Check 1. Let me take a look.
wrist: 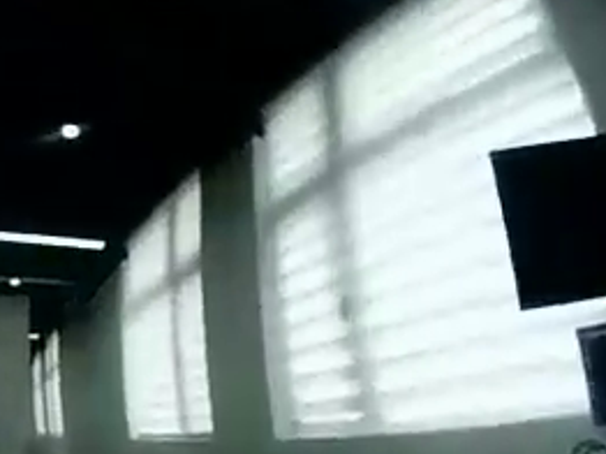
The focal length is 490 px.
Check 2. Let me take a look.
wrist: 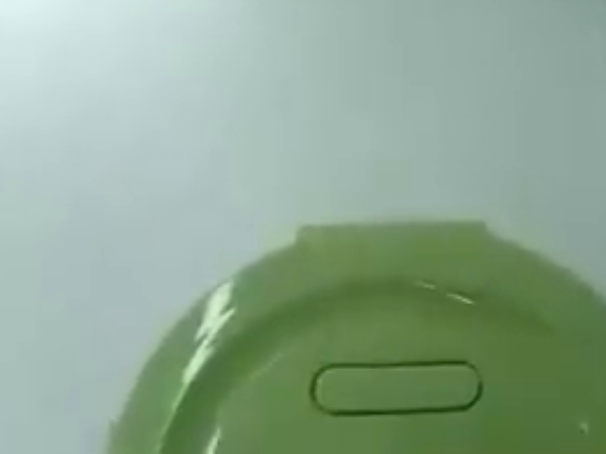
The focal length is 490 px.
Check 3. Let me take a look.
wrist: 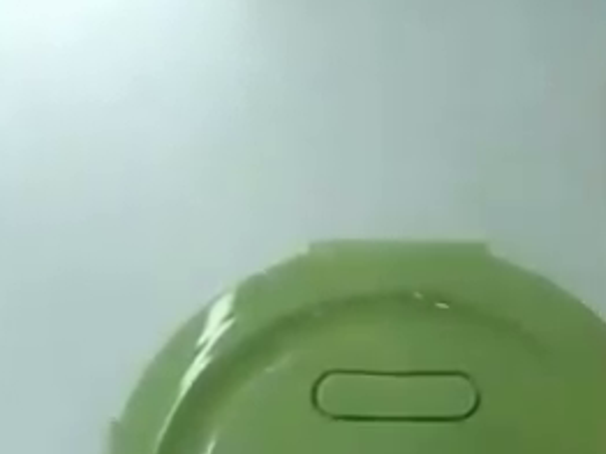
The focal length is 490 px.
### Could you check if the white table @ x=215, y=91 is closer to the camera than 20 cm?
No.

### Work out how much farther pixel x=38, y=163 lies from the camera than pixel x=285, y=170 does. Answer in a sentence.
Pixel x=38, y=163 sits 5 cm further back.

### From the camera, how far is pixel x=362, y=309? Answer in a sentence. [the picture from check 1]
It's roughly 197 cm from the lens.

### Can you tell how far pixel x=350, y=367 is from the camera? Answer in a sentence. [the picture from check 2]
The camera is 12 cm from pixel x=350, y=367.

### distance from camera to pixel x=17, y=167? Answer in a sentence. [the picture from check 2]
It's 29 cm away.

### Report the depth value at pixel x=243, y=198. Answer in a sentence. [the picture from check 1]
The camera is 284 cm from pixel x=243, y=198.

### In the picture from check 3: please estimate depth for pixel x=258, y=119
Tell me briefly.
Looks like 28 cm.

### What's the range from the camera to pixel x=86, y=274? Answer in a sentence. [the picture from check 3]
Its depth is about 25 cm.

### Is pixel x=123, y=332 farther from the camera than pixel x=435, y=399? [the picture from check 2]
Yes.

